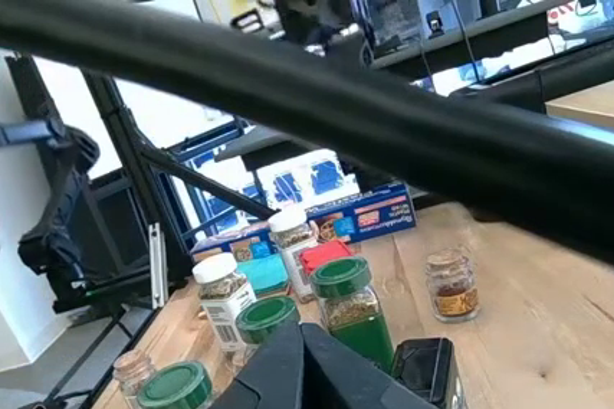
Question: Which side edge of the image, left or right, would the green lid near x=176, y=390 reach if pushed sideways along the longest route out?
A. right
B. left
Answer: A.

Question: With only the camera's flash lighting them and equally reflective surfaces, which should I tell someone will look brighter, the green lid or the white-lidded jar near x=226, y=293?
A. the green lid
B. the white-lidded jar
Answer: A.

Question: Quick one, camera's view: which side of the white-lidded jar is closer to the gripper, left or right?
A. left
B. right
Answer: B.

